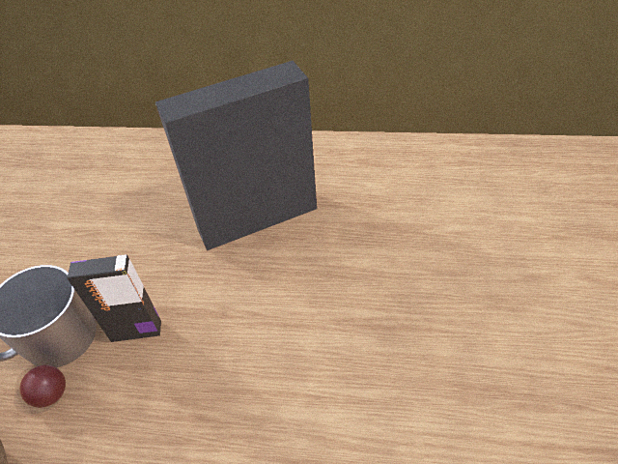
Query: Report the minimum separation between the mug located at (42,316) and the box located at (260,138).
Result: 15.2 centimetres
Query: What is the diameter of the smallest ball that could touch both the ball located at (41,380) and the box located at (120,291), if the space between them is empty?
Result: 5.7 centimetres
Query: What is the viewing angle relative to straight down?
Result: 41 deg
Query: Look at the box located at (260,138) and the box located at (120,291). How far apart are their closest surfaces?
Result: 11.1 centimetres
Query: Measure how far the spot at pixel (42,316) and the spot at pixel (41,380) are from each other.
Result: 11.7 centimetres
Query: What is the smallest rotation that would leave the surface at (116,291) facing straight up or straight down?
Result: 90 deg
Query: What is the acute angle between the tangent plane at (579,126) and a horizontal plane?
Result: 90 deg
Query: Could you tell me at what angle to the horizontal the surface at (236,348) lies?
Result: 0 deg
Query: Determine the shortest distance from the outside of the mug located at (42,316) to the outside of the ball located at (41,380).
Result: 0.8 centimetres
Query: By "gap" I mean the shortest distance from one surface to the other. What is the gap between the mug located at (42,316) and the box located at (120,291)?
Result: 1.6 centimetres
